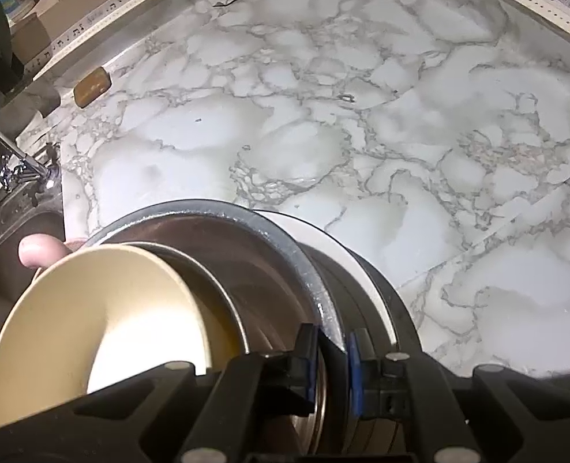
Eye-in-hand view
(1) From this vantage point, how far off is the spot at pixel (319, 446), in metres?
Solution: That's 0.123 m.
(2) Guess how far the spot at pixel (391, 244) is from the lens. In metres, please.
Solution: Depth: 0.262 m.
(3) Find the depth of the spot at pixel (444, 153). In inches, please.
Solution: About 11.1 in from the camera.
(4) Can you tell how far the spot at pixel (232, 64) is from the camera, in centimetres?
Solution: 41.6 cm, roughly.
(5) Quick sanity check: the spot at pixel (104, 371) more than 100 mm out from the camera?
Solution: yes
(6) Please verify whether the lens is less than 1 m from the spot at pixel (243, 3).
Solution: yes
